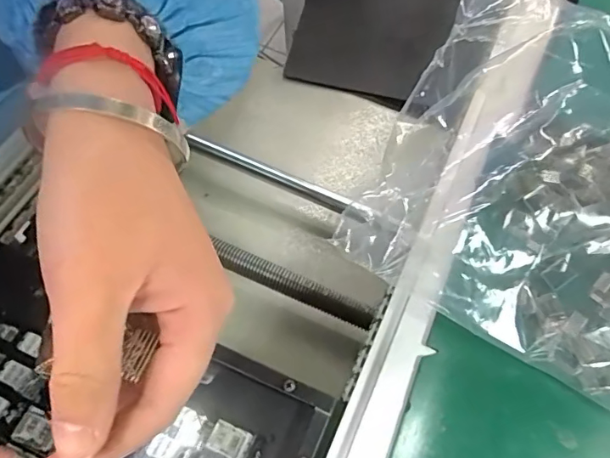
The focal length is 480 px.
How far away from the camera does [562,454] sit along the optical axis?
0.26m

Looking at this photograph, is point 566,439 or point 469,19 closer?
point 566,439

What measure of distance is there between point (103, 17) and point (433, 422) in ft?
0.85

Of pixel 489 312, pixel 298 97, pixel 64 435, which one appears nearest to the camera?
pixel 64 435

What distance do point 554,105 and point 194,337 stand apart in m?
0.27

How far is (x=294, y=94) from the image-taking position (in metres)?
0.52

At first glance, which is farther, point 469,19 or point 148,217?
point 469,19

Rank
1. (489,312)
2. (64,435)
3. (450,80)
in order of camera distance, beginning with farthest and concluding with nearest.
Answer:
1. (450,80)
2. (489,312)
3. (64,435)

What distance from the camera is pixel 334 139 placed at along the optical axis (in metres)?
0.51

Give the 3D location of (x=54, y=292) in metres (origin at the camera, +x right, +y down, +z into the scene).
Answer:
(-0.075, 0.019, 0.154)

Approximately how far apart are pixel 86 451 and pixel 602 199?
0.33m

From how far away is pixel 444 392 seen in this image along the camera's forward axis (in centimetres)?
28.5

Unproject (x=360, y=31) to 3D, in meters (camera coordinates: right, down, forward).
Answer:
(0.073, -0.250, 0.606)

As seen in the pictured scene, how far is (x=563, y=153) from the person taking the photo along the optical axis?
34.1cm

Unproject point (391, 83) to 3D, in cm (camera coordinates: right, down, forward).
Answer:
(11.0, -18.0, 59.0)

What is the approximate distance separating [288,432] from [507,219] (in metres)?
0.20

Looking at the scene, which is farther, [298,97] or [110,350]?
[298,97]

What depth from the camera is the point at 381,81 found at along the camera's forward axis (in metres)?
0.59

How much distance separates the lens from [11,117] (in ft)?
1.19

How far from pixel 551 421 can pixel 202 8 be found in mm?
285

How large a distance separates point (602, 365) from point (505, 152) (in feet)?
0.49

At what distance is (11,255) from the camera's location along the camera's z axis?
33.1 cm

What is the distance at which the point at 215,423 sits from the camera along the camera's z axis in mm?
288
